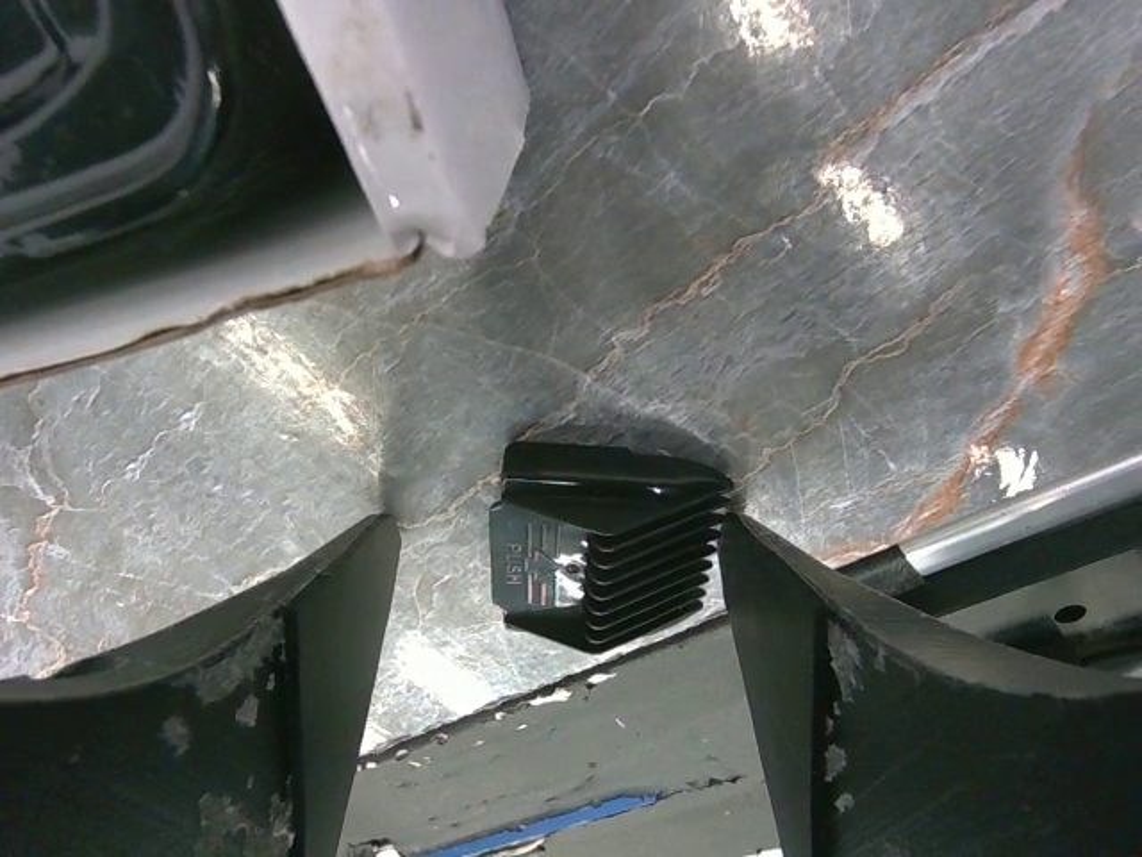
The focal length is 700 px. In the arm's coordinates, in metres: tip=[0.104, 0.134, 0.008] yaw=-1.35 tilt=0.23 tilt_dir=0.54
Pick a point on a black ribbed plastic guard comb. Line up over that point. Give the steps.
Black ribbed plastic guard comb: at (604, 531)
Where the gripper would land: (558, 527)
Error right in the picture ~ 0.010 m
Error up in the picture ~ 0.012 m
Picture right, in the arm's axes = (cos(yaw), sin(yaw)) = (cos(-1.35), sin(-1.35)) = (0.219, -0.976)
Picture up, in the arm's axes = (-sin(yaw), cos(yaw)) = (0.976, 0.219)
Move = error right * picture right + error up * picture up = 0.010 * (0.219, -0.976) + 0.012 * (0.976, 0.219) = (0.014, -0.007) m
Target = tip + move = (0.104, 0.134) + (0.014, -0.007) = (0.118, 0.127) m
Distance to move = sqrt(0.014**2 + (-0.007)**2) = 0.016 m
Lined up to begin with (within 0.02 m)? 0.016 < 0.02, so yes
